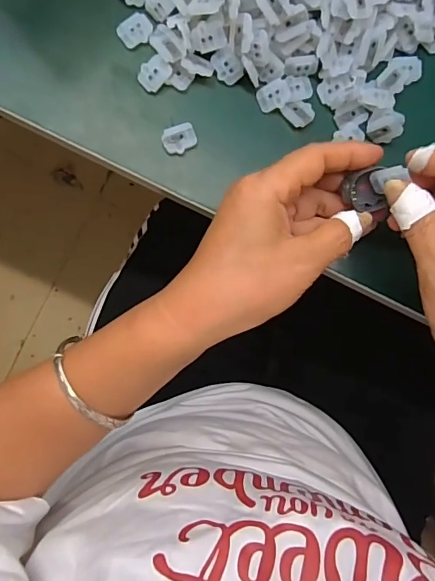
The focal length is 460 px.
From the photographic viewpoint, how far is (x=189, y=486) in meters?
0.283

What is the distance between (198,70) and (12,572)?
31.3 centimetres

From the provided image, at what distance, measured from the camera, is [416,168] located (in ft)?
0.820

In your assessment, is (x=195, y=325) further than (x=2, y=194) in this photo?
No

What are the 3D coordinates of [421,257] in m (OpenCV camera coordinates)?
(0.109, -0.017, 0.244)

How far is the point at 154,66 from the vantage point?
0.299 m

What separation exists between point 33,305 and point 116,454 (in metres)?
0.715

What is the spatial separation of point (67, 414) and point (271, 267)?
0.159 meters

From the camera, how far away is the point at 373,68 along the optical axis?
30.8 centimetres

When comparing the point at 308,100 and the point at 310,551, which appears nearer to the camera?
the point at 310,551

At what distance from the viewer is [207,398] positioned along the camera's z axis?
45.3 centimetres

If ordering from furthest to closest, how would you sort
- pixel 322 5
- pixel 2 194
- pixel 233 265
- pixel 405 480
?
pixel 2 194, pixel 405 480, pixel 322 5, pixel 233 265

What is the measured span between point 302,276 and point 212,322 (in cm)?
5.3

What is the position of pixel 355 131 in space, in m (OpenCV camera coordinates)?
(0.092, -0.107, 0.308)

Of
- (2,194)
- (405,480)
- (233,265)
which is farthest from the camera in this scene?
(2,194)

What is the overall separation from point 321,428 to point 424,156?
0.979 feet

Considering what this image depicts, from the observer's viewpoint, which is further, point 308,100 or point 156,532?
point 308,100

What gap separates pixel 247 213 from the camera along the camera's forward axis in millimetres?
232

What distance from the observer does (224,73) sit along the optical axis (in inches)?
11.98

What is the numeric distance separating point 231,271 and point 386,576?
0.605 feet

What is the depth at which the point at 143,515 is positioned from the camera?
0.255 meters

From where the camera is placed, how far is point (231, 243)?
0.770ft

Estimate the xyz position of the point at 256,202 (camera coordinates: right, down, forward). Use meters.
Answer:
(0.020, -0.044, 0.231)
